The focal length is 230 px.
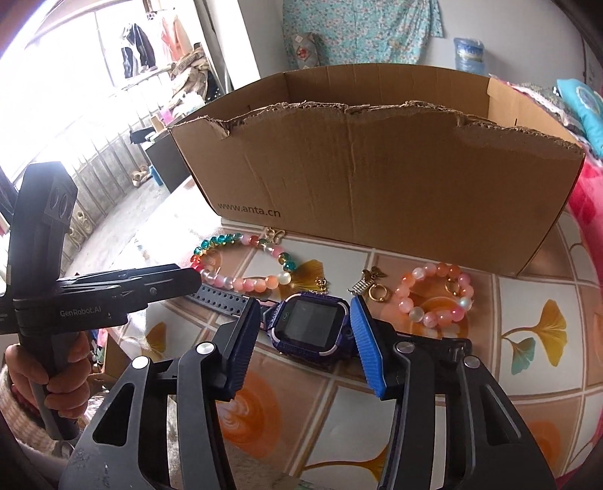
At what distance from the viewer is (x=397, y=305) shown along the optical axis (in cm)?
14.0

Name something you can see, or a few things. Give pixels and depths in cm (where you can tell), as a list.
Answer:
- pink-orange bead bracelet (437, 298)
- brown cardboard box (377, 196): 13.4 cm
- purple smartwatch (311, 326): 12.8 cm

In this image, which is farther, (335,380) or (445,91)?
(445,91)

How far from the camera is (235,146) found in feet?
0.480

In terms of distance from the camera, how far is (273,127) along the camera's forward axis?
0.403 feet

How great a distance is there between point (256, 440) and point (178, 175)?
158.0cm

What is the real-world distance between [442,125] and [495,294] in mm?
122

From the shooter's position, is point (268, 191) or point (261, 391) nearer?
point (261, 391)

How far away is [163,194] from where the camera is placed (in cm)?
143.2

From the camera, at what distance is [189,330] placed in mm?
156

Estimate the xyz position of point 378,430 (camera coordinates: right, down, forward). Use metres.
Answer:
(0.038, 0.098, 0.092)

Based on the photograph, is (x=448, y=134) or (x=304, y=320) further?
(x=304, y=320)

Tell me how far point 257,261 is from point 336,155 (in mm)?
109

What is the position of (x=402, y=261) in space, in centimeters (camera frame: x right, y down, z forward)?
(6.9, 0.9, 16.0)

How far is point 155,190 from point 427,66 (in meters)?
1.949

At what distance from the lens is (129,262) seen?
23.1 centimetres

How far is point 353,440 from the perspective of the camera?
0.299 ft

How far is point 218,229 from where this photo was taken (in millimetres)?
229
